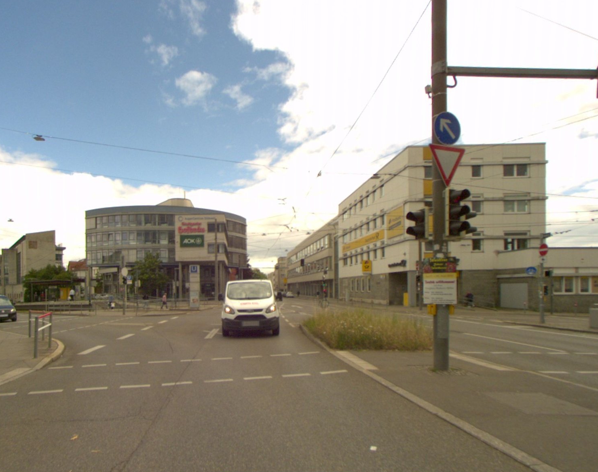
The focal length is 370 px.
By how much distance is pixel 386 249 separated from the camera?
42.6 meters

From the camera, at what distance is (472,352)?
10.3m

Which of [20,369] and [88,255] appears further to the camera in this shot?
[88,255]

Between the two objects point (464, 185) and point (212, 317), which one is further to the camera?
point (464, 185)

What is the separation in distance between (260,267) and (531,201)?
35747 millimetres

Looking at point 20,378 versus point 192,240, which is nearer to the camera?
point 20,378

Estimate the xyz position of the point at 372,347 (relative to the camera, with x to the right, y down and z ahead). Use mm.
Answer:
(1737, 2773, 9337)

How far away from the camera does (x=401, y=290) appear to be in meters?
41.4

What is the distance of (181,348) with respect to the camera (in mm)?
10083

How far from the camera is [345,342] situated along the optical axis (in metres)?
9.28

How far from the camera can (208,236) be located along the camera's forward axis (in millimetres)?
60335

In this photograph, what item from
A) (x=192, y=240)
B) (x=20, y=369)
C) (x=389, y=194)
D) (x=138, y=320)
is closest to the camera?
(x=20, y=369)

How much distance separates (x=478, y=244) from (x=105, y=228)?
198ft

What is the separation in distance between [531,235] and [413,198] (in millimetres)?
11127

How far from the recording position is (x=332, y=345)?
910 cm

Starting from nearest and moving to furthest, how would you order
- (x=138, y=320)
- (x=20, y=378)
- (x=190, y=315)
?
(x=20, y=378), (x=138, y=320), (x=190, y=315)

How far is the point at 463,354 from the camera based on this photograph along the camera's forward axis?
997 cm

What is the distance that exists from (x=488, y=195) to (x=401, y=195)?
7.24 m

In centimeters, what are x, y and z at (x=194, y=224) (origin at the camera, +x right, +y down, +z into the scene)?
(-1779, -195, 6018)

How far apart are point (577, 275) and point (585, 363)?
30492 mm

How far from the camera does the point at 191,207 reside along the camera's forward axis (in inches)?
2769

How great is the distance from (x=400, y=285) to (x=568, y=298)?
42.8 ft

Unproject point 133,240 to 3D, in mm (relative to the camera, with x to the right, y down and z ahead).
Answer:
(-31928, 617, 66173)
